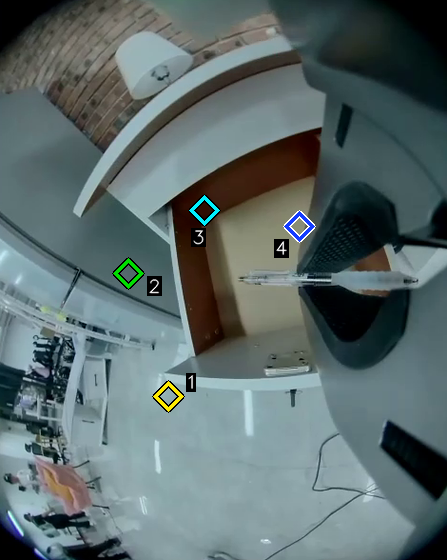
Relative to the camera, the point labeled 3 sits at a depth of 28.0 centimeters.
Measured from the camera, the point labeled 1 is 74.3 centimeters away.
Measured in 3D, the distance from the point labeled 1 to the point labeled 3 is 104.8 centimeters.
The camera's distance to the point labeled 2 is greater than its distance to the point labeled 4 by 21.2 centimeters.
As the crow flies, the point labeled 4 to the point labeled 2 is 51.0 centimeters.
